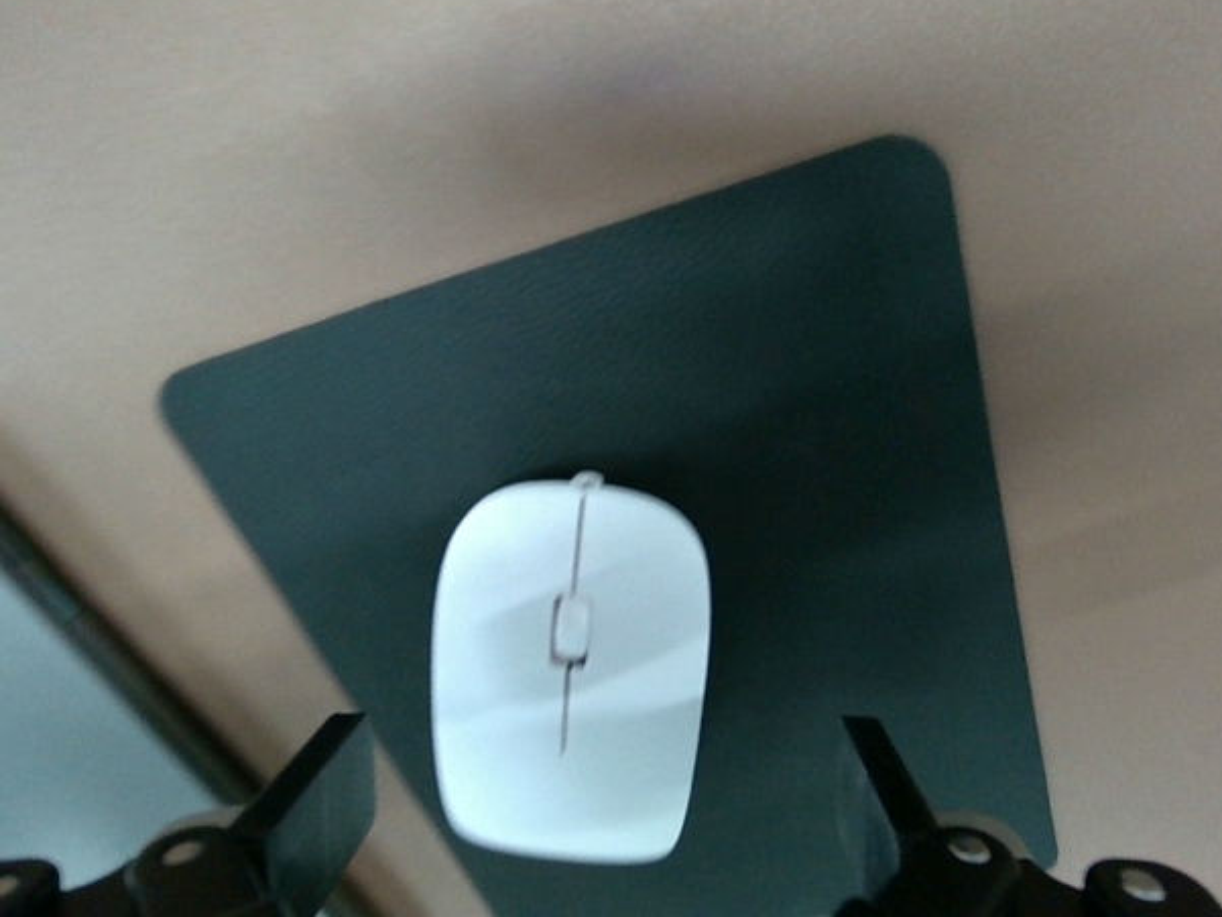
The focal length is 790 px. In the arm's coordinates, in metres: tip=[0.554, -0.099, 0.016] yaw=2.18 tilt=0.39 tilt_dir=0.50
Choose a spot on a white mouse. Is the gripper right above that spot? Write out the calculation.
White mouse: at (574, 665)
Where the gripper would land: (611, 703)
Error right in the picture ≈ -0.008 m
Error up in the picture ≈ 0.010 m
Picture right, in the arm's axes = (cos(yaw), sin(yaw)) = (cos(2.18), sin(2.18)) = (-0.572, 0.820)
Picture up, in the arm's axes = (-sin(yaw), cos(yaw)) = (-0.820, -0.572)
Move = error right × picture right + error up × picture up = -0.008 × (-0.572, 0.820) + 0.010 × (-0.820, -0.572) = (-0.004, -0.012) m
New position = tip + move = (0.554, -0.099) + (-0.004, -0.012) = (0.550, -0.111) m
Distance to move = √((-0.004)² + (-0.012)²) = 0.013 m
Lined up (within 0.02 m)? 0.013 < 0.02, so yes
